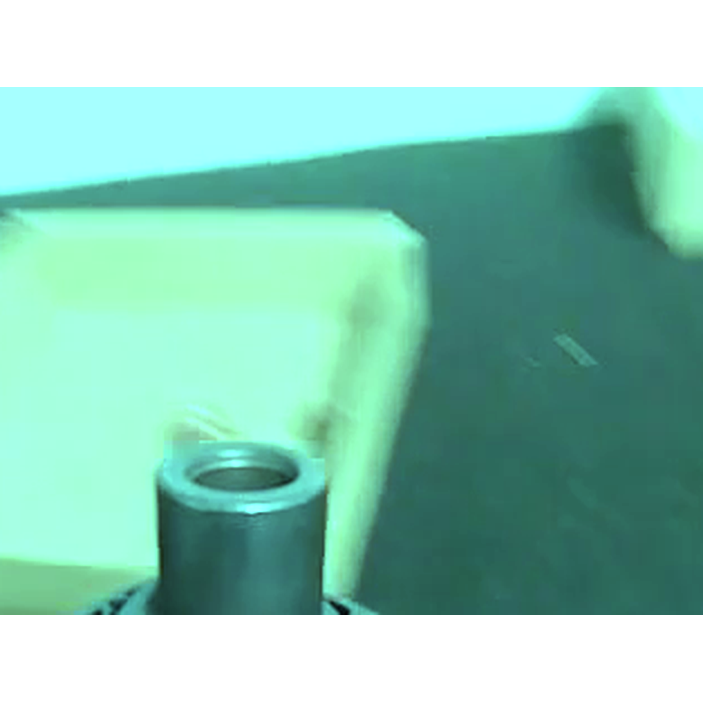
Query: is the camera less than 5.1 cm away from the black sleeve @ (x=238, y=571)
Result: no
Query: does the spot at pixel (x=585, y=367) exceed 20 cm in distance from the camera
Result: yes
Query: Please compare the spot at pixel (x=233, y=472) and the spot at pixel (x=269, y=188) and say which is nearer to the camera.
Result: spot at pixel (x=233, y=472)
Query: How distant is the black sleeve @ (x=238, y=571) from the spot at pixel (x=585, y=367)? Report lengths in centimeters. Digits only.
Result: 26.2
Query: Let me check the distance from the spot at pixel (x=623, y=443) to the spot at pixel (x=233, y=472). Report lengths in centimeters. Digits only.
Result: 23.1
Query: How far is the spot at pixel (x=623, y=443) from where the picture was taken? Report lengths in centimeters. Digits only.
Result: 33.1
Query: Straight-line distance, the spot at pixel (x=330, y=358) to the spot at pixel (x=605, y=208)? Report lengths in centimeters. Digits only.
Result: 13.3
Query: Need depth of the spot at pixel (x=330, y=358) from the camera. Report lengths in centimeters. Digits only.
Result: 36.5
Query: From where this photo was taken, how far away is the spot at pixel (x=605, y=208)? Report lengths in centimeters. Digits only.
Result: 41.8
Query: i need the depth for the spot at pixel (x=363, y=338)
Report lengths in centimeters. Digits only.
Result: 37.0
